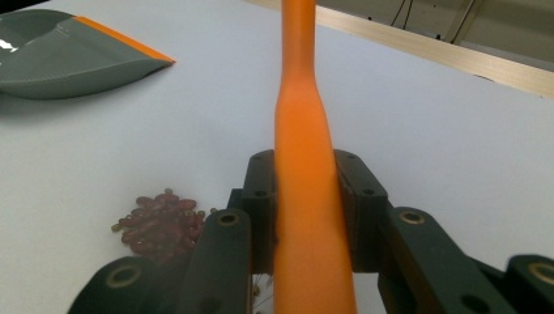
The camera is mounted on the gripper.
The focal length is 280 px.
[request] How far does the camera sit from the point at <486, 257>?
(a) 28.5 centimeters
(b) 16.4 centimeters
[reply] (b)
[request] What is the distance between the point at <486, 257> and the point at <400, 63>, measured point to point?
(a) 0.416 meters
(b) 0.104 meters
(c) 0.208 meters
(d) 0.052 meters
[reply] (c)
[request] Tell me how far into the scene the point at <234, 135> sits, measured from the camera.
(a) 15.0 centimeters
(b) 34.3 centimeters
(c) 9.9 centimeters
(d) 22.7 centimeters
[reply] (d)
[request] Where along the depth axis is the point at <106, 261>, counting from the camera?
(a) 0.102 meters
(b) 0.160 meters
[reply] (b)
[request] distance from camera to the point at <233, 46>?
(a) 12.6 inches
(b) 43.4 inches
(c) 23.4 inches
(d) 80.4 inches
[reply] (a)
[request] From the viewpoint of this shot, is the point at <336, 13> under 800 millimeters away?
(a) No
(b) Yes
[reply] (b)
